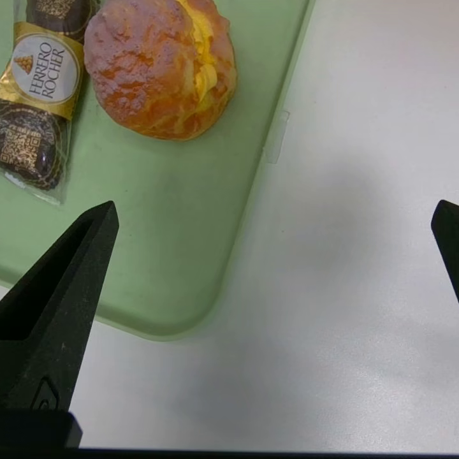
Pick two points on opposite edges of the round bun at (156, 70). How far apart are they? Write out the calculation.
Actual size ≈ 7.2 cm
Edge pixels: (87, 70), (236, 70)
Apparent size = 236 − 87 = 149 px
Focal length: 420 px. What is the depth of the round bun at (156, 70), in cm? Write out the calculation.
Distance = focal length × actual size ÷ apparent size = 420 × 7.2 ÷ 149 = 20.3 cm
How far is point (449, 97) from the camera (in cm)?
22.1
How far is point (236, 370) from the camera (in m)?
0.221
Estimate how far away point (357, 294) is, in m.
0.216
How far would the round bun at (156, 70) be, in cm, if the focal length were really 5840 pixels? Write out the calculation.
Distance = focal length × actual size ÷ apparent size = 5840 × 7.2 ÷ 149 = 282.2 cm
